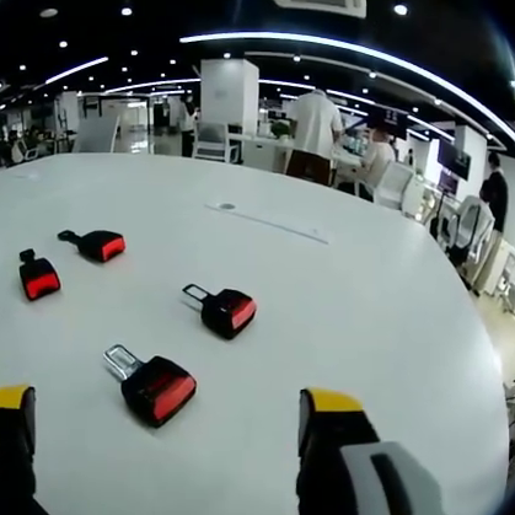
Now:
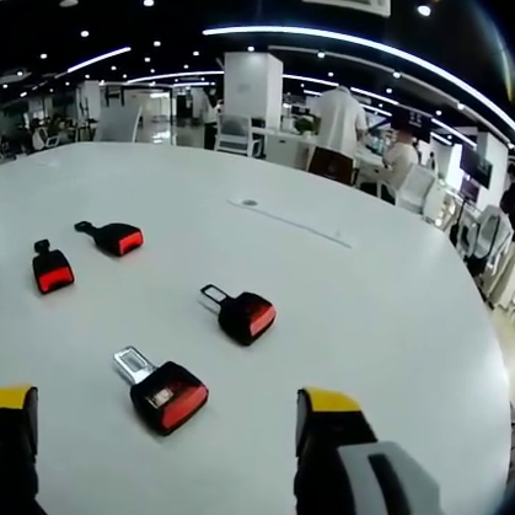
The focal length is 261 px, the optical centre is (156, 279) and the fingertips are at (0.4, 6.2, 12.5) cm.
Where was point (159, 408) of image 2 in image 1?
[150, 400]
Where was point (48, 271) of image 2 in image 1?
[35, 278]
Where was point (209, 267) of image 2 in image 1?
[189, 269]
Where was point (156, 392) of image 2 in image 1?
[147, 385]
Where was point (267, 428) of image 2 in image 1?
[255, 416]
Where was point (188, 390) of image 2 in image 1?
[176, 381]
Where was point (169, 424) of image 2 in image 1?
[160, 415]
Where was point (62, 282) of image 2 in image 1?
[48, 288]
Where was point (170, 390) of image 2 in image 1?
[159, 382]
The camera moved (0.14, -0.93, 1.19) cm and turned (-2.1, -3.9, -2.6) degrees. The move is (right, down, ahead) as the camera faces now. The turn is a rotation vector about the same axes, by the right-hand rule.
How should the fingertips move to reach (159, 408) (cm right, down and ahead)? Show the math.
Same point in image 1: (150, 400)
Lens distortion: too large to triangulate
Estimated depth ≈ 17.4 cm
Right of the camera ≈ 0.2 cm
Down from the camera ≈ 9.4 cm
Offset = (right, down, depth) - fingertips = (0.2, 9.4, 17.4) - (0.4, 6.2, 12.5) = (-0.2, 3.2, 4.9) cm
Between the fingers? no
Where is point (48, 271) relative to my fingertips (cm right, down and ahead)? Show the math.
Same point in image 1: (35, 278)
Lens distortion: small
Corrected for the turn = (35, 278) rotated by (2.1, 3.9, 2.6) degrees = (56, 264)
Parallax in x = 56 - 48 = 8 px, too small to triangulate
Estimated depth ≈ 31.1 cm
Right of the camera ≈ -13.6 cm
Down from the camera ≈ -1.0 cm
Offset = (right, down, depth) - fingertips = (-13.6, -1.0, 31.1) - (0.4, 6.2, 12.5) = (-14.0, -7.2, 18.6) cm
Between the fingers? no
